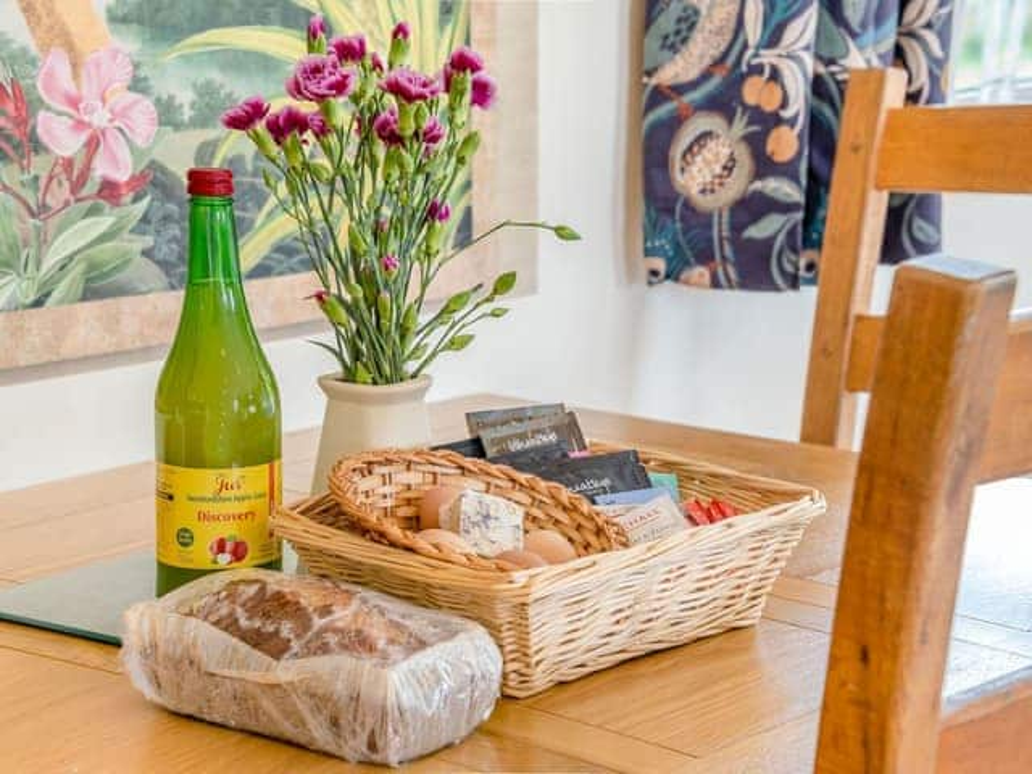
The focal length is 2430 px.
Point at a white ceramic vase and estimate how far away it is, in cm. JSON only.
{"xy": [370, 420], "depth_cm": 177.9}
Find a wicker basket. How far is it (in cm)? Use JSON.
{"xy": [587, 586], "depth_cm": 158.2}
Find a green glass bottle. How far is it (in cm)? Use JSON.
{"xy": [216, 411], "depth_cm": 167.8}
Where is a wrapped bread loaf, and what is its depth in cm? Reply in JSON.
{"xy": [313, 663], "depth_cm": 148.8}
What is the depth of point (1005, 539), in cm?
195.9
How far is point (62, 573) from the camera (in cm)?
184.4
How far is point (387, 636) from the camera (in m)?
1.509
